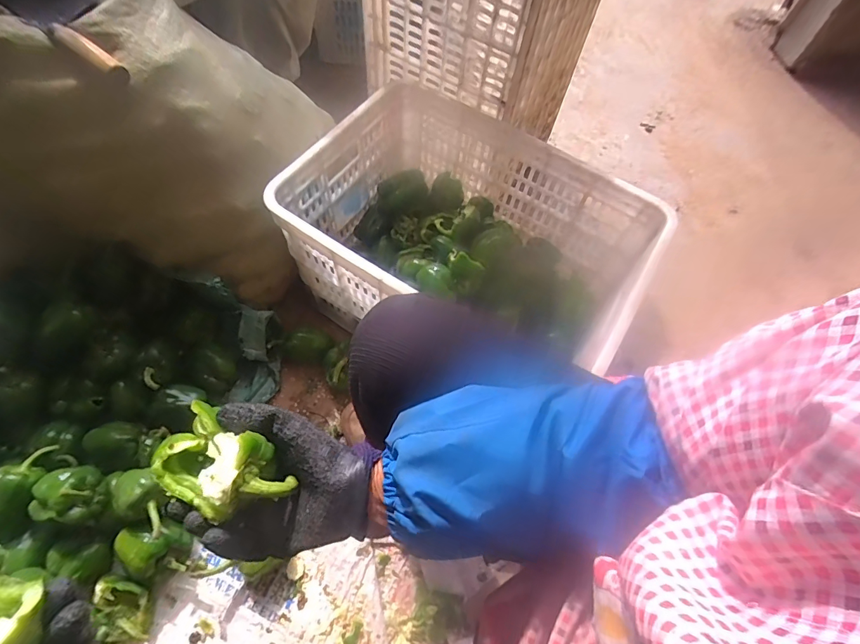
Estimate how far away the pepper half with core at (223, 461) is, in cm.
30.9
